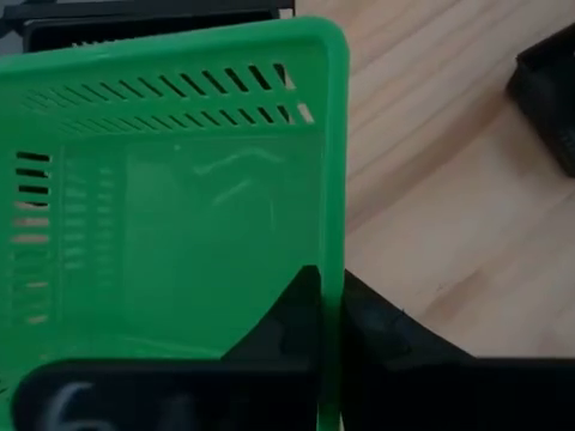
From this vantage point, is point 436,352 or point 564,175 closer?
point 436,352

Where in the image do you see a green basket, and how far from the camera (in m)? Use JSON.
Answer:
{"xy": [132, 216], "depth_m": 0.216}

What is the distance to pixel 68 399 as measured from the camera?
0.111 ft

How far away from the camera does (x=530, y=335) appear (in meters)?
0.403

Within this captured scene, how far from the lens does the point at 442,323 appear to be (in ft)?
1.328

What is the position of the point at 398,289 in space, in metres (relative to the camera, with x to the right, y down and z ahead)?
(0.118, 0.078, 0.410)

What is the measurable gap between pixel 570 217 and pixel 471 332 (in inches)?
6.69

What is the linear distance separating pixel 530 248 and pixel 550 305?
0.064 m

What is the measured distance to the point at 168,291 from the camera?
8.19 inches

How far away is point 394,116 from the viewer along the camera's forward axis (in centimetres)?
43.8

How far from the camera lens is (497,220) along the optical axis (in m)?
0.420

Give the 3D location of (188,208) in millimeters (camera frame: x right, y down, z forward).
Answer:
(-52, -3, 206)

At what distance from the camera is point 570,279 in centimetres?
41.1

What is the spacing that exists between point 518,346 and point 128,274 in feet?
1.289

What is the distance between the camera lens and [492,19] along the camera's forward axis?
1.492 feet

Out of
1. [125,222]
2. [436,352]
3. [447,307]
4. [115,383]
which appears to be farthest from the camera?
[447,307]

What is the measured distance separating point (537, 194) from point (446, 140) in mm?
116

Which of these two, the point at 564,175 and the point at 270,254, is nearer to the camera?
the point at 270,254
